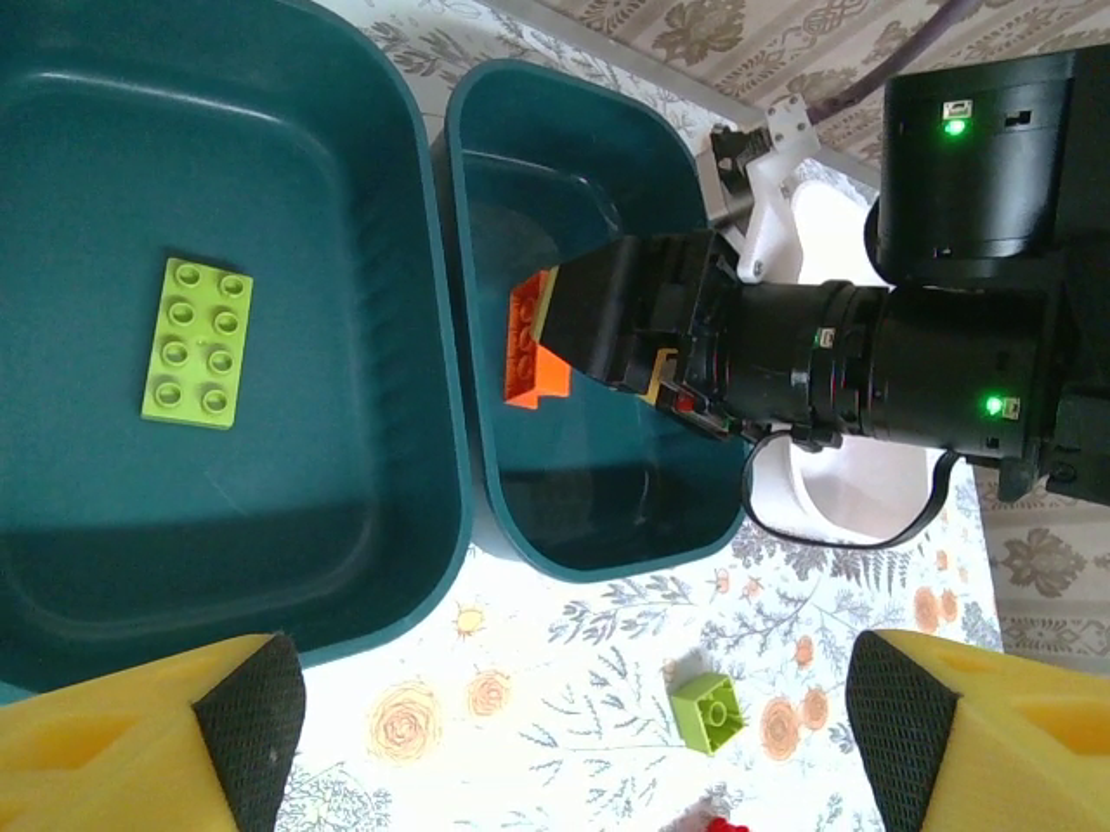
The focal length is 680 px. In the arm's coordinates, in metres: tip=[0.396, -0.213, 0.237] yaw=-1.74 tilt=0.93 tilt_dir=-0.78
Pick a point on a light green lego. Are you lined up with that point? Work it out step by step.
Light green lego: at (195, 371)
Where the gripper would land if lowered vertically: (237, 627)
Gap right in the picture ≈ -0.028 m
Gap up in the picture ≈ 0.096 m
Picture right, in the arm's axes = (cos(yaw), sin(yaw)) = (cos(-1.74), sin(-1.74)) = (-0.168, -0.986)
Picture up, in the arm's axes = (-sin(yaw), cos(yaw)) = (0.986, -0.168)
Move = gap right * picture right + gap up * picture up = -0.028 * (-0.168, -0.986) + 0.096 * (0.986, -0.168) = (0.099, 0.011) m
Target = tip + move = (0.396, -0.213) + (0.099, 0.011) = (0.495, -0.202) m
Distance to move = sqrt(0.099^2 + 0.011^2) = 0.100 m
Lined up (within 0.02 m)? 0.100 >= 0.02, so no
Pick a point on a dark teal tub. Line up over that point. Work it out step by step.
Dark teal tub: at (557, 165)
Where the gripper would land if lowered vertically: (237, 627)
Gap right in the picture ≈ 0.145 m
Gap up in the picture ≈ 0.256 m
Picture right, in the arm's axes = (cos(yaw), sin(yaw)) = (cos(-1.74), sin(-1.74)) = (-0.168, -0.986)
Picture up, in the arm's axes = (-sin(yaw), cos(yaw)) = (0.986, -0.168)
Move = gap right * picture right + gap up * picture up = 0.145 * (-0.168, -0.986) + 0.256 * (0.986, -0.168) = (0.228, -0.186) m
Target = tip + move = (0.396, -0.213) + (0.228, -0.186) = (0.624, -0.399) m
Distance to move = sqrt(0.228^2 + (-0.186)^2) = 0.294 m
Lined up to begin with (within 0.02 m)? 0.294 >= 0.02, so no
